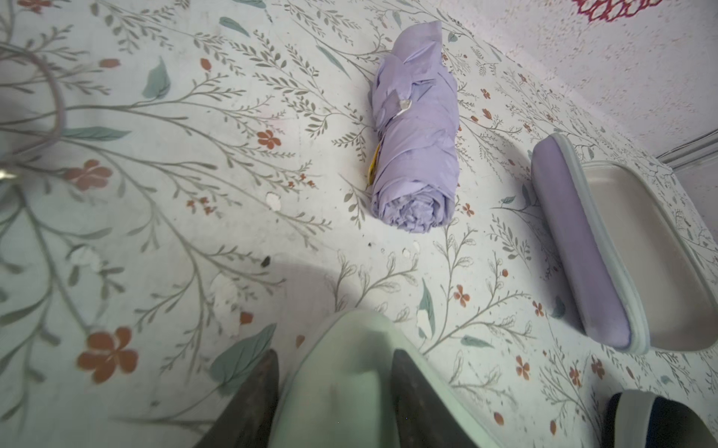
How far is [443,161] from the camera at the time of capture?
5.77 inches

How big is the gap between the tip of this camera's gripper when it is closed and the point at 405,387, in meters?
0.027

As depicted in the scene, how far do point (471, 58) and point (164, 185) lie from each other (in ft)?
1.194

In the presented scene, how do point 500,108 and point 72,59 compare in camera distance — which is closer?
point 72,59

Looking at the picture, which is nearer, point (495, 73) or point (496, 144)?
point (496, 144)

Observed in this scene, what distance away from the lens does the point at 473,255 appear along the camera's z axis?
0.609ft

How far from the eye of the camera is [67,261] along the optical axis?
98mm

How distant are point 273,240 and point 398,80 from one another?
0.135m

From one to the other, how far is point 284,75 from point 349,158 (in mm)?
73

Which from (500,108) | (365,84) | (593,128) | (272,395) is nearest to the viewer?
(272,395)

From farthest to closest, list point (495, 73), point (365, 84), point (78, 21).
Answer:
point (495, 73) → point (365, 84) → point (78, 21)

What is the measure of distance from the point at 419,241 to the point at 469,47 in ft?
0.976

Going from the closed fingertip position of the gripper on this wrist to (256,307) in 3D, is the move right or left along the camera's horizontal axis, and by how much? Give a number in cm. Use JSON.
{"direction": "left", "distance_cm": 4.0}

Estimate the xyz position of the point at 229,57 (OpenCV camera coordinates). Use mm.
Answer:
(-75, -103, 167)

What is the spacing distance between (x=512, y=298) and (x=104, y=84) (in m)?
0.282

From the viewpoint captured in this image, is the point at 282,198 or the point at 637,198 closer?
the point at 282,198

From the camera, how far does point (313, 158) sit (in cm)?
16.3

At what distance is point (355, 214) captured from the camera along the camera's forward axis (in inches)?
6.26

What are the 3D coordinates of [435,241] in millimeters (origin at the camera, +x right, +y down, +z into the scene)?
(66, 13, 177)

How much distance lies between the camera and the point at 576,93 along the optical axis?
473 millimetres

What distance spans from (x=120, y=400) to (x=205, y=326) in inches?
1.29

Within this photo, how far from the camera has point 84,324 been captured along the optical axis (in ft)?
0.306

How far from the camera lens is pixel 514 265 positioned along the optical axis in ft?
0.658

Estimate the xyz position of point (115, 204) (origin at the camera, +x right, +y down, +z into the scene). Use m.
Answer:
(-0.100, -0.007, 0.112)

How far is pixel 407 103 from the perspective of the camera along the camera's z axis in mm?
167

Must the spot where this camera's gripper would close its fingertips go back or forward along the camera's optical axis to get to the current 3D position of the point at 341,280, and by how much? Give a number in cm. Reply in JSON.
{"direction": "forward", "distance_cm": 4.4}

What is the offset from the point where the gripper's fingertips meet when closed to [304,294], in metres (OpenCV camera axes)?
(-0.019, -0.016, 0.033)
